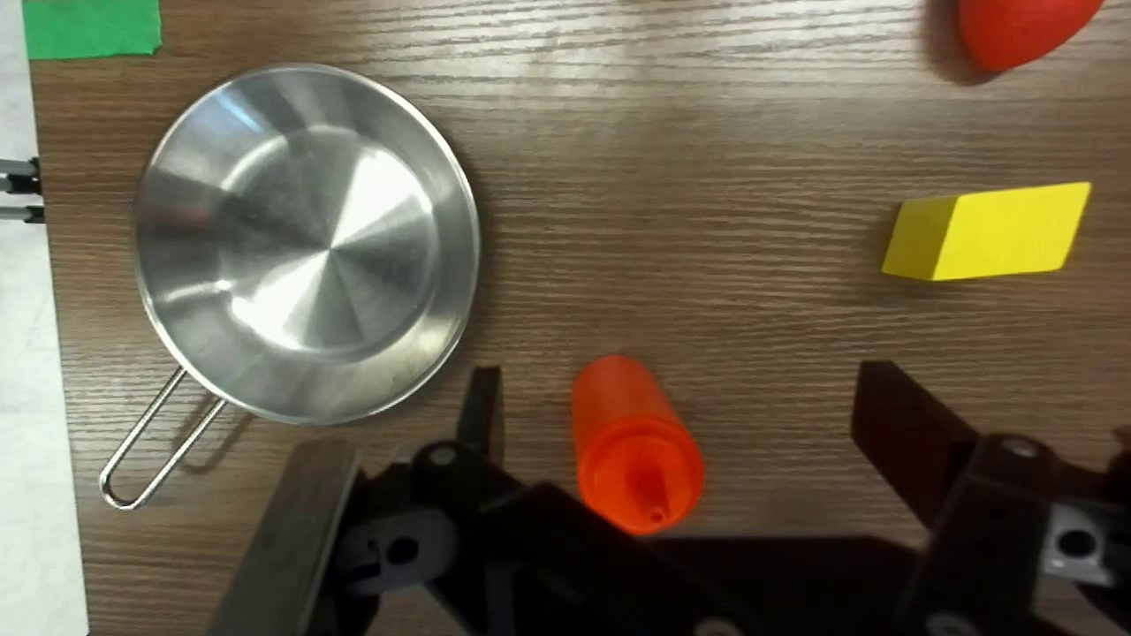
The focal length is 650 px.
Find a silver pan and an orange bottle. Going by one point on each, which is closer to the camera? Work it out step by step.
Silver pan: pixel (318, 246), depth ≈ 27.5 cm
Orange bottle: pixel (632, 434), depth ≈ 19.3 cm
Compare the depths: 19.3 < 27.5
Answer: orange bottle
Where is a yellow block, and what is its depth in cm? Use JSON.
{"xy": [998, 234], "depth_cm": 22.5}
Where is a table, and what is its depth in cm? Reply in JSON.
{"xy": [689, 193], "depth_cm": 26.5}
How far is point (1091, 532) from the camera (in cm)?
11.2
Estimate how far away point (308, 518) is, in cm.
9.7
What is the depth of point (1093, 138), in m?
0.251
